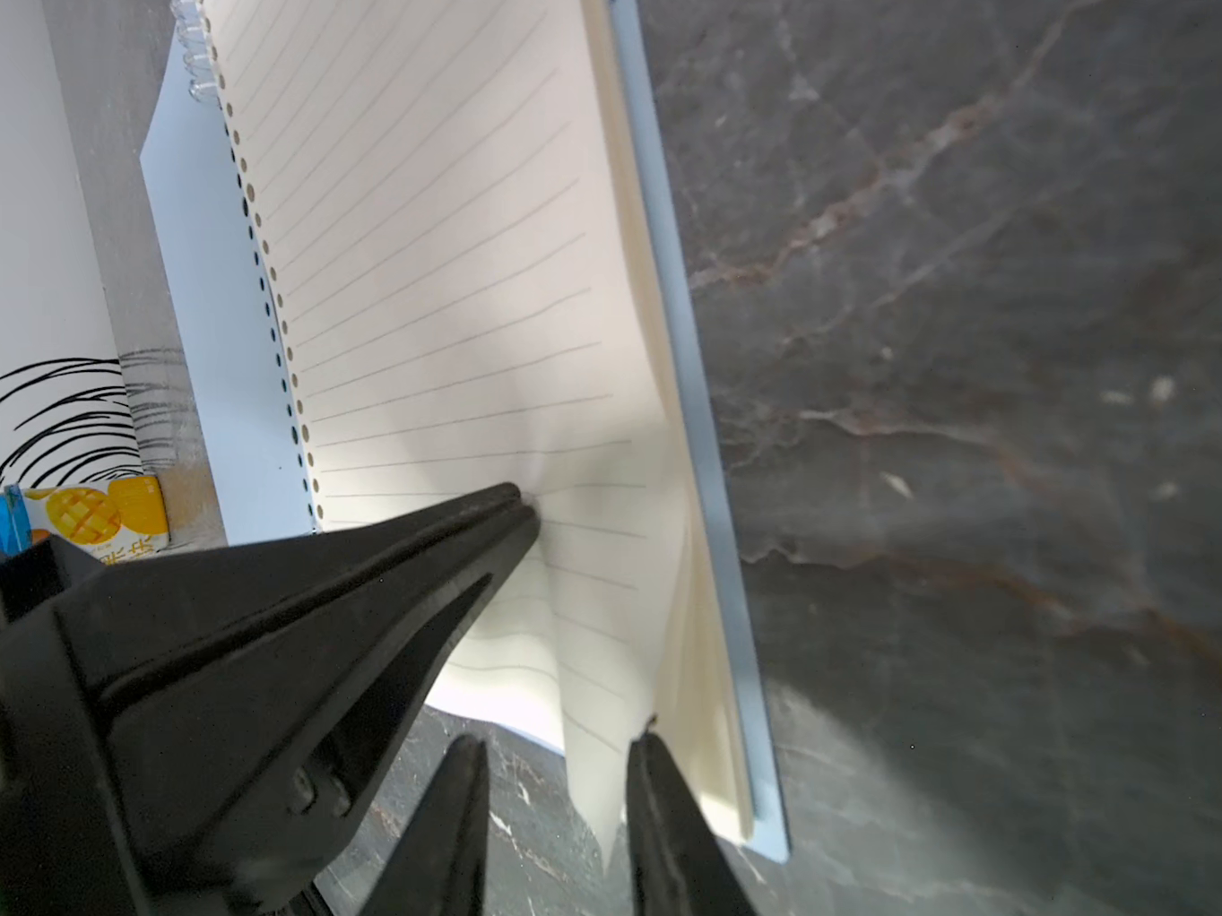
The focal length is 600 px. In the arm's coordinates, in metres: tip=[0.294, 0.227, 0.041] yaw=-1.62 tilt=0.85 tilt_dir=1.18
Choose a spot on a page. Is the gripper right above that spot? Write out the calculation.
Page: pixel (439, 258)
Where the gripper would land: (671, 684)
Offset right in the picture ~ -0.067 m
Offset up in the picture ~ 0.075 m
Picture right, in the arm's axes = (cos(yaw), sin(yaw)) = (cos(-1.62), sin(-1.62)) = (-0.049, -0.999)
Picture up, in the arm's axes = (-sin(yaw), cos(yaw)) = (0.999, -0.049)
Move = offset right * picture right + offset up * picture up = -0.067 * (-0.049, -0.999) + 0.075 * (0.999, -0.049) = (0.078, 0.063) m
New position = tip + move = (0.294, 0.227) + (0.078, 0.063) = (0.372, 0.290) m
Length of the move = sqrt(0.078**2 + 0.063**2) = 0.100 m
Lined up (within 0.02 m)? 0.100 >= 0.02, so no
